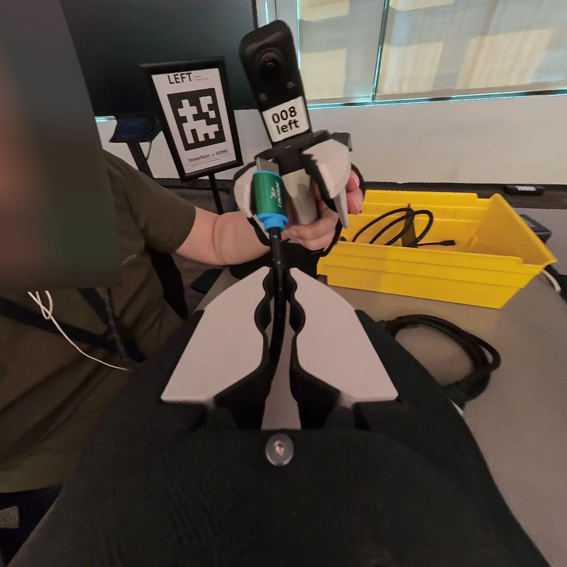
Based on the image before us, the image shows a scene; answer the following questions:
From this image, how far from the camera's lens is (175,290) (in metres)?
0.68

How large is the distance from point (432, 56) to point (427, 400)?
9.726 feet

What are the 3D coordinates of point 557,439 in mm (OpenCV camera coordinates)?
(276, 157, 239)

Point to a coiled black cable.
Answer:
(445, 346)

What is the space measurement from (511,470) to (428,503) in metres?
0.30

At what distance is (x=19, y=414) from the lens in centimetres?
26.6

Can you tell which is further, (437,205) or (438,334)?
(437,205)

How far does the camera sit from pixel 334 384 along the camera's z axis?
68mm

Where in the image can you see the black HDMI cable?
[278,306]

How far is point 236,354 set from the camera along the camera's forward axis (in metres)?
0.08

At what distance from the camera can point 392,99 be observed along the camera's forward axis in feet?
7.25

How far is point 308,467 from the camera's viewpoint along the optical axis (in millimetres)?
48

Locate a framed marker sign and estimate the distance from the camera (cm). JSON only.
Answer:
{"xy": [196, 119], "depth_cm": 77.0}

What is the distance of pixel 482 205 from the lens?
448 mm

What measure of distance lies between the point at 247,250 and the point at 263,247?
0.106 ft

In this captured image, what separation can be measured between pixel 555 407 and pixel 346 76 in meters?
2.83

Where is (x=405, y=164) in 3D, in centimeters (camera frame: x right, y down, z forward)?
(127.7, -124.6, 248.1)

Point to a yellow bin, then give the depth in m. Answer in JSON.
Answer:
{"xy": [429, 276], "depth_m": 0.356}

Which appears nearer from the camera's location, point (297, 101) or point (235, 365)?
point (235, 365)

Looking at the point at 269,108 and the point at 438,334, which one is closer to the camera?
the point at 269,108

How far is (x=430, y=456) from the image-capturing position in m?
0.05

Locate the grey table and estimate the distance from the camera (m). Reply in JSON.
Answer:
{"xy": [521, 398], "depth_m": 0.271}
